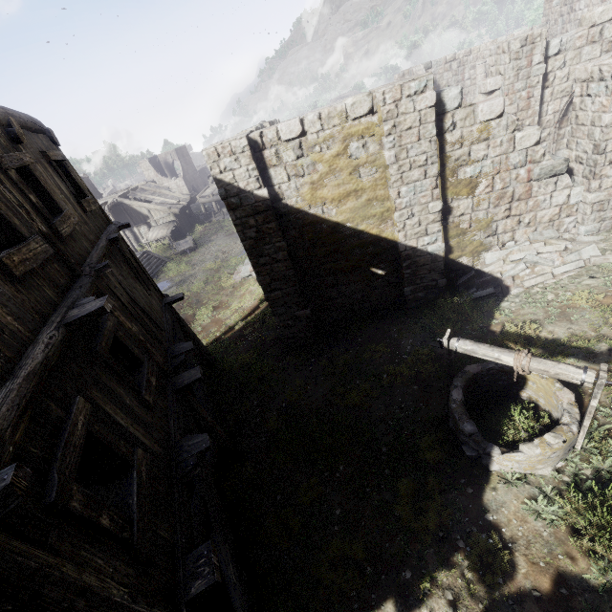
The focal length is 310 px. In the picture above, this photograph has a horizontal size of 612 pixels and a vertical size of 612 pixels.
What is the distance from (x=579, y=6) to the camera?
62.3ft

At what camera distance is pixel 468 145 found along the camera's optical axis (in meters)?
8.23

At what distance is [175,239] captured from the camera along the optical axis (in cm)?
3384

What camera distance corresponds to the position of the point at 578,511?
14.7 ft

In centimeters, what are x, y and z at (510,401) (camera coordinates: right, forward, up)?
(412, 618, -192)

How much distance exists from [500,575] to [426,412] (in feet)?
10.7

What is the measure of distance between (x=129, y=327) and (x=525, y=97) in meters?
15.3

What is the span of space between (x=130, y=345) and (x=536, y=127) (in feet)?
36.2

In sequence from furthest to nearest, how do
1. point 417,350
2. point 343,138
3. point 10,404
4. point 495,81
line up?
point 495,81
point 417,350
point 343,138
point 10,404

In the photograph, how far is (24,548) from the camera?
217cm

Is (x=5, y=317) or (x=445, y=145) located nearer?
(x=5, y=317)

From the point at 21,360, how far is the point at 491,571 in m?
6.57

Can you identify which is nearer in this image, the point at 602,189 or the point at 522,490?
the point at 522,490

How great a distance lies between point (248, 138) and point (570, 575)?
1031cm

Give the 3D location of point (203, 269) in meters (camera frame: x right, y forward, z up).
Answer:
(-7.88, 23.47, 2.82)

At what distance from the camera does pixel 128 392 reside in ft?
16.1

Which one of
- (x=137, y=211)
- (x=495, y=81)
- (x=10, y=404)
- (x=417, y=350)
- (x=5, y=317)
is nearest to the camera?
(x=10, y=404)

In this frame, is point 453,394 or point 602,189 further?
point 602,189

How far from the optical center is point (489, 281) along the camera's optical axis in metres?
9.55

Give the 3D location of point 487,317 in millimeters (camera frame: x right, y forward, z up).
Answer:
(5052, 8531, -333)

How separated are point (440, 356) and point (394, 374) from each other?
1.36 m

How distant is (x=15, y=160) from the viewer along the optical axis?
17.3ft

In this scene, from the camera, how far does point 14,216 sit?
445 cm
